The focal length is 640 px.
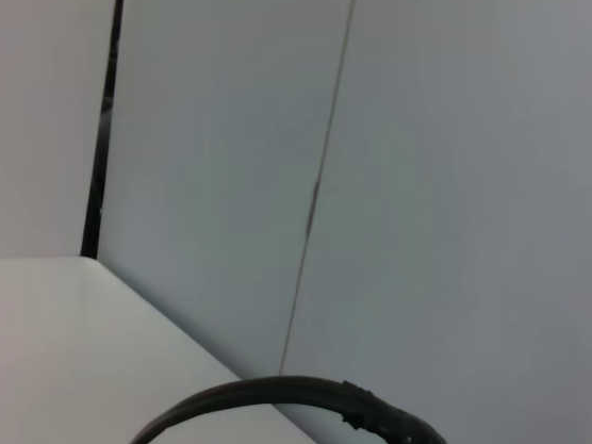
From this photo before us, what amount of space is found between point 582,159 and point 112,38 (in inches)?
23.98

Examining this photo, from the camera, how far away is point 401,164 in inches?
18.00

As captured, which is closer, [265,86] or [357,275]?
[357,275]

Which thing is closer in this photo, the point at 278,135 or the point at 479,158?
the point at 479,158

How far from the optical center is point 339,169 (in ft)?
1.661

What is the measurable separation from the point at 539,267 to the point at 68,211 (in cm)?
62.3

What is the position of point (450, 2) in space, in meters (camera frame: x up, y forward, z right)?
(0.143, 0.421, 0.101)

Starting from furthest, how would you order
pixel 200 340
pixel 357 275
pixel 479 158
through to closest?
pixel 200 340, pixel 357 275, pixel 479 158

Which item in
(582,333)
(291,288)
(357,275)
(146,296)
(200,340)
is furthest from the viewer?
(146,296)

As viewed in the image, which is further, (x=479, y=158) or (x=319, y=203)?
(x=319, y=203)

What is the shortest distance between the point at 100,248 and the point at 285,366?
1.309 ft

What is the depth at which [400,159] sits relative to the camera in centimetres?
45.8

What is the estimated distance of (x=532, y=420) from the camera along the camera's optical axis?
1.276 ft

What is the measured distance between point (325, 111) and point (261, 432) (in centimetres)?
26.5

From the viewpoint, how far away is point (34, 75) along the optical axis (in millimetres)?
748

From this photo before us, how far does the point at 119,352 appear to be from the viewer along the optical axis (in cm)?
61.1

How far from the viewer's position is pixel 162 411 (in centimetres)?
52.5

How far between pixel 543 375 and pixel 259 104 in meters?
0.334

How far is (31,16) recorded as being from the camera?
725 millimetres

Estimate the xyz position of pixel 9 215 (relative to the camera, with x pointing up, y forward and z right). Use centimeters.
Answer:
(0.8, 78.2, -34.3)

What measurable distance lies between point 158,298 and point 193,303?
0.248 feet

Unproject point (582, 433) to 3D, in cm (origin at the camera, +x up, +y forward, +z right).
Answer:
(-11.9, 36.6, 16.2)

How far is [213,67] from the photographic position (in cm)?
64.2
